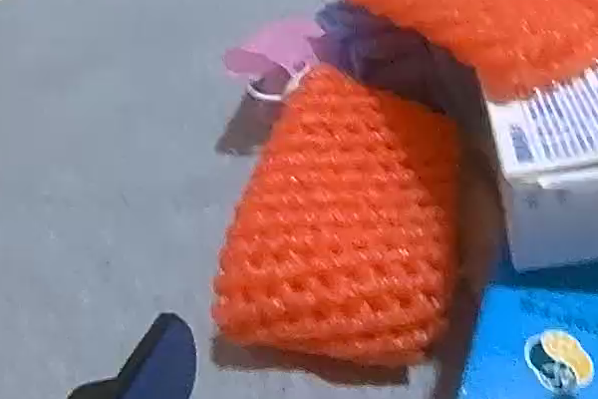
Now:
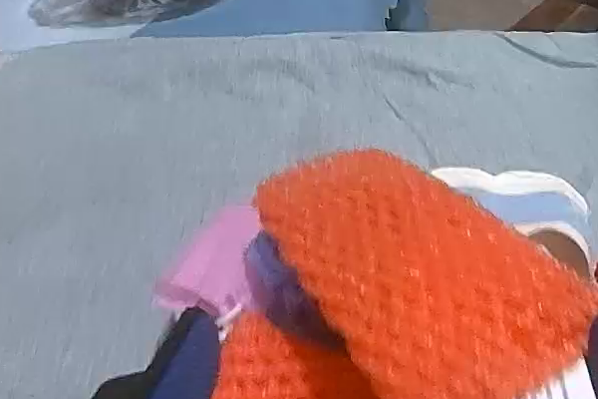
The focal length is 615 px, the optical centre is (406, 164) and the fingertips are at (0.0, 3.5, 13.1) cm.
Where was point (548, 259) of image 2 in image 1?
out of view
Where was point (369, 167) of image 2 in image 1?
out of view
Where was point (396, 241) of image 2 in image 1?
out of view
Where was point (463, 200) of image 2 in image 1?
out of view
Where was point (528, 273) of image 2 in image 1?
out of view
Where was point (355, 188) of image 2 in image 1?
out of view
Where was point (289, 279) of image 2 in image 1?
[357, 30]
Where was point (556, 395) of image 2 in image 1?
out of view
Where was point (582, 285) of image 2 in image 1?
out of view
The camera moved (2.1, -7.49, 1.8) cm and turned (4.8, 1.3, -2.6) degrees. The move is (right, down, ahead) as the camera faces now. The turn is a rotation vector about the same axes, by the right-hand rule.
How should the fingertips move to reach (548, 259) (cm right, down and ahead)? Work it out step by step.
In image 1: out of view, so can't triangulate
Estimated depth ≈ 18.4 cm
Right of the camera ≈ 4.4 cm
Down from the camera ≈ 2.9 cm
Offset = (right, down, depth) − fingertips = (4.4, 2.9, 18.4) − (0.0, 3.5, 13.1) = (4.4, -0.6, 5.3) cm
Would the fingertips close on that exact spot? no
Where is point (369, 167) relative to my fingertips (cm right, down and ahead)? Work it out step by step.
In image 1: out of view, so can't triangulate
Estimated depth ≈ 23.6 cm
Right of the camera = (x − centre x) × depth / focal length = (369 − 406) × 23.6 / 615 = -1.4 cm
Down from the camera = (y − centre y) × depth / focal length = (167 − 164) × 23.6 / 615 = 0.1 cm
Offset = (right, down, depth) − fingertips = (-1.4, 0.1, 23.6) − (0.0, 3.5, 13.1) = (-1.4, -3.4, 10.5) cm
Would the fingertips close on that exact spot? no
